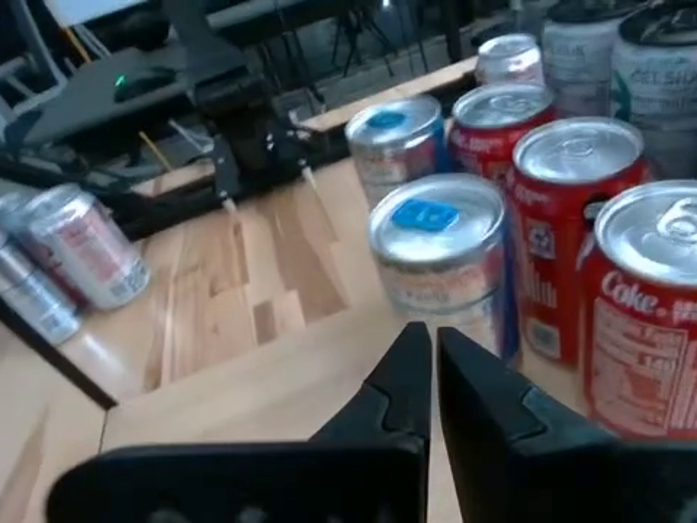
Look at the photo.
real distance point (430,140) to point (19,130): 3.08 metres
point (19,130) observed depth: 2.67 metres
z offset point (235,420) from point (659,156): 0.11 metres
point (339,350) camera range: 0.32 metres
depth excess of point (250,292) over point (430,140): 0.24 metres
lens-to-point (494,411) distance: 0.06 metres
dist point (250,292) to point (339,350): 0.18 metres
